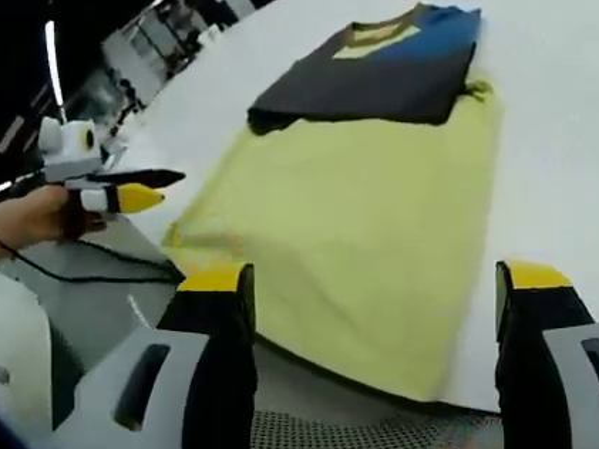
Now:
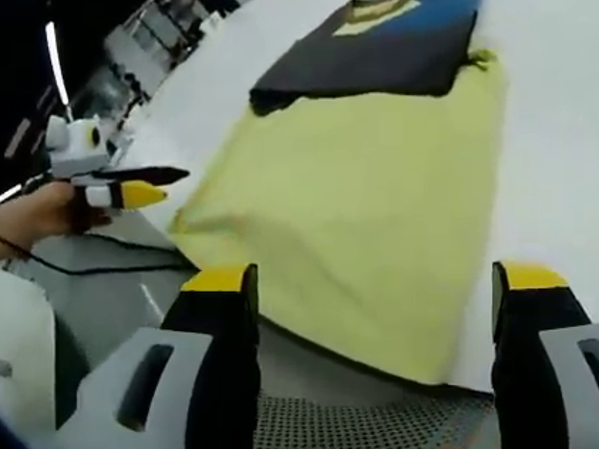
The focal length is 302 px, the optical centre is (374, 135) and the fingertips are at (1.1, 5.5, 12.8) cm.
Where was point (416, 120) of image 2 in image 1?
[412, 147]
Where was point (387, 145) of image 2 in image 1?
[384, 171]
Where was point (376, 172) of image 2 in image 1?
[373, 197]
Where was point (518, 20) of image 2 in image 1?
[515, 51]
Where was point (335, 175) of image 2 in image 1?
[332, 199]
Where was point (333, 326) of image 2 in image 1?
[328, 345]
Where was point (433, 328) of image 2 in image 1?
[427, 347]
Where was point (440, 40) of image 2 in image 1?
[439, 68]
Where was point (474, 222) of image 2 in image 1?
[468, 246]
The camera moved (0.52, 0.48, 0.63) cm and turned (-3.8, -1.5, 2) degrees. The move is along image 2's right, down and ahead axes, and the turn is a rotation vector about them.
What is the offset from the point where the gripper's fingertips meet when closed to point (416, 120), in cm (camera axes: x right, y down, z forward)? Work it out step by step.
In image 1: (412, 147)
Lens distortion: small
Corrected for the turn = (412, 147) rotated by (3.8, 1.5, -2) degrees = (420, 125)
Disparity in y = 125 − 120 = 5 px, too small to triangulate
Depth ≈ 23.2 cm
Right of the camera = (x − centre x) × depth ÷ focal length = (416 − 374) × 23.2 ÷ 302 = 3.2 cm
Down from the camera = (y − centre y) × depth ÷ focal length = (120 − 135) × 23.2 ÷ 302 = -1.2 cm
From the fingertips = (right, down, depth) − fingertips = (3.2, -1.2, 23.2) − (1.1, 5.5, 12.8) = (2.1, -6.7, 10.4) cm
Between the fingers? no
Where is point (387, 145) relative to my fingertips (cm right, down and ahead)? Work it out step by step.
In image 1: (384, 171)
Lens distortion: small
Corrected for the turn = (384, 171) rotated by (3.8, 1.5, -2) degrees = (393, 150)
Disparity in x = 393 − 387 = 6 px, too small to triangulate
Depth ≈ 23.0 cm
Right of the camera = (x − centre x) × depth ÷ focal length = (387 − 374) × 23.0 ÷ 302 = 1.0 cm
Down from the camera = (y − centre y) × depth ÷ focal length = (145 − 135) × 23.0 ÷ 302 = 0.8 cm
From the fingertips = (right, down, depth) − fingertips = (1.0, 0.8, 23.0) − (1.1, 5.5, 12.8) = (-0.1, -4.7, 10.2) cm
Between the fingers? no
